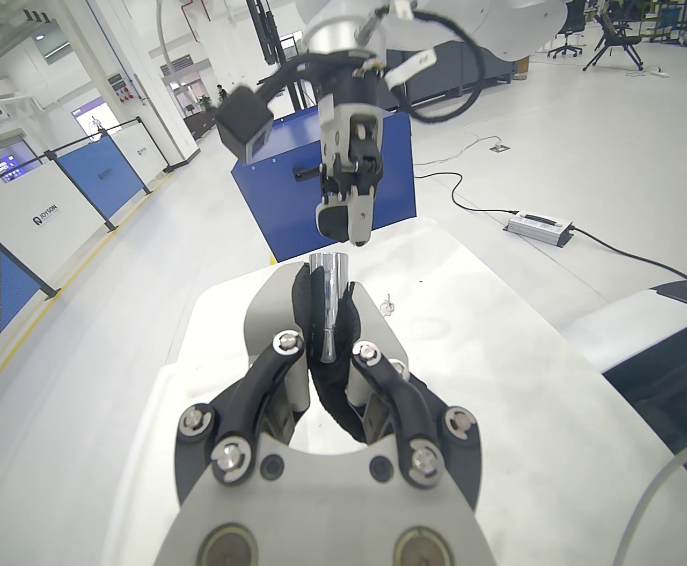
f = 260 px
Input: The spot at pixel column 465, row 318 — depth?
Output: 380 millimetres
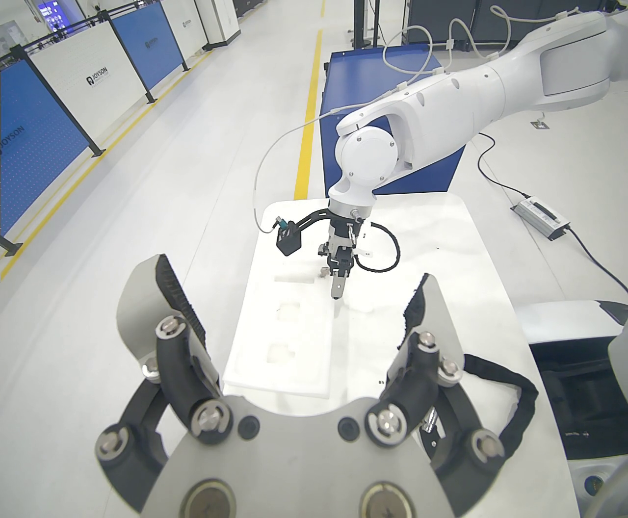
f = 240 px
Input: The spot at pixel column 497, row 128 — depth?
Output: 1869 millimetres
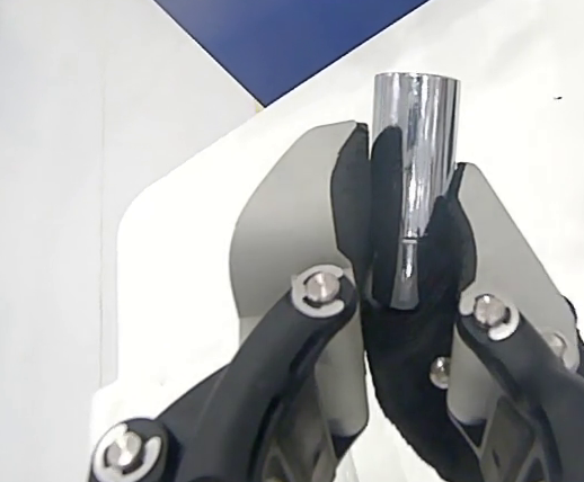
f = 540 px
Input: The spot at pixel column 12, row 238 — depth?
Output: 2113 millimetres
